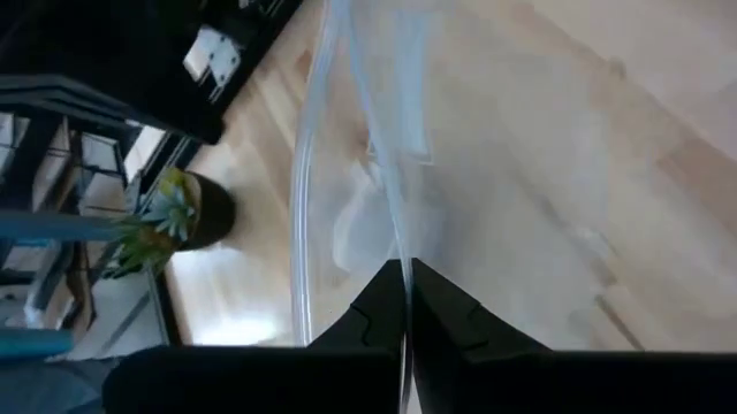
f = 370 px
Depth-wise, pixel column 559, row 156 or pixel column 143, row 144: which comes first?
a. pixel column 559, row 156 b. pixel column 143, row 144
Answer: a.
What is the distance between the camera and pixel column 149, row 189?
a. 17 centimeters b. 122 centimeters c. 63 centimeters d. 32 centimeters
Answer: c.
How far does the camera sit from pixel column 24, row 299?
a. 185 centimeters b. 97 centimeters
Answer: a.
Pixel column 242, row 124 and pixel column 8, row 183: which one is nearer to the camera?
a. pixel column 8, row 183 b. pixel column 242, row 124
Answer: b.
